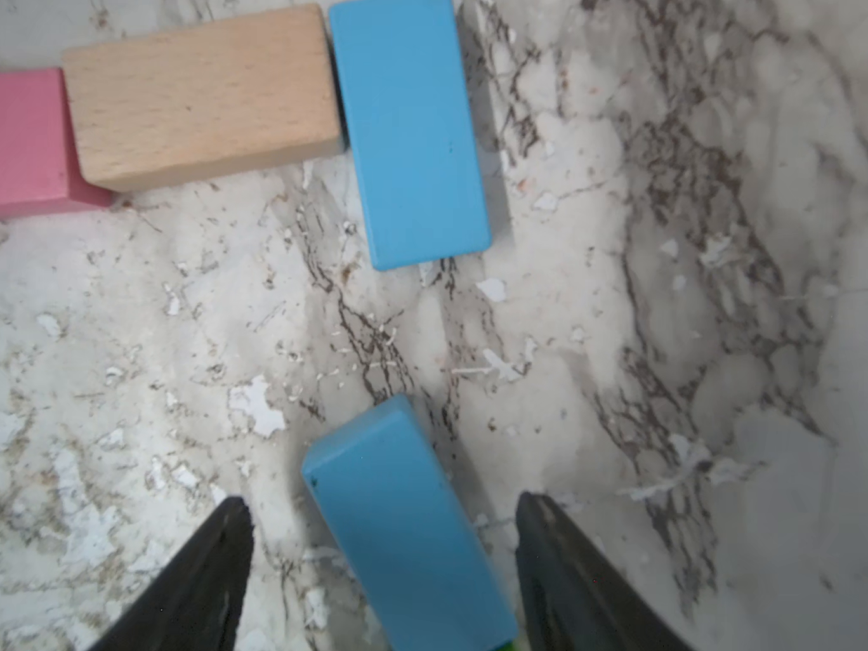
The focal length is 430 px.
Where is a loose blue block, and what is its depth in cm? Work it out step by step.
Position in the image: (402, 522)
Opposite edges: (359, 581), (471, 524)
Apparent size = √((471 - 359)² + (581 - 524)²) = 126 px
True size ≈ 2.9 cm
Distance = focal length × true size / apparent size = 430 × 2.9 / 126 = 9.9 cm
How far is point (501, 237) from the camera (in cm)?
11.2
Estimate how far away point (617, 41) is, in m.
0.111
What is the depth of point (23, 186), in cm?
9.7
